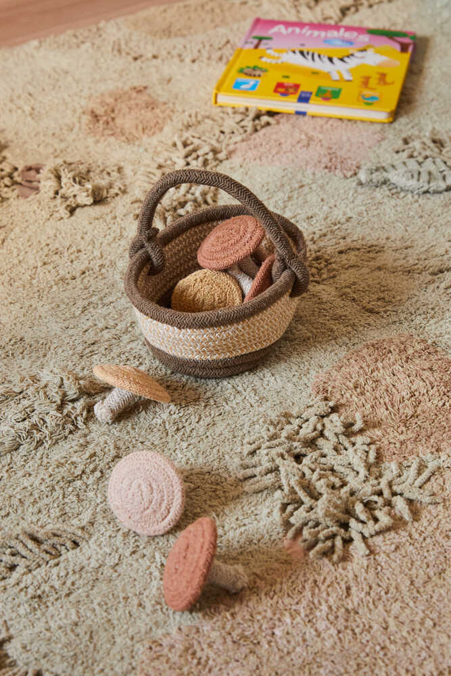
[request] How much is the distance from the children's book at (x=318, y=71) to the crochet mushroom at (x=197, y=566)? In mm, please.
[reply] 891 millimeters.
[request] At what distance from the camera does the children's book appear? In mm, please.
[reply] 1575 millimeters.
[request] distance the surface at (x=43, y=490) and the surface at (x=379, y=531)
In mm, please.
[reply] 332 millimeters.
[request] Any idea how far the surface at (x=13, y=134) is from the surface at (x=82, y=296)? In mm, please.
[reply] 386 millimeters.
[request] Estimate depth: the surface at (x=82, y=296). In mm, please.
[reply] 1276 millimeters.
[request] Which is nearest the camera out of the surface at (x=379, y=531) and the surface at (x=13, y=134)?
[reply] The surface at (x=379, y=531).
[request] For this image, is the crochet mushroom at (x=197, y=566) less than 2000 millimeters away from the camera?
[reply] Yes.
[request] Check whether the distance from the camera to the surface at (x=43, y=490) exceeds 700 millimeters.
[reply] Yes.
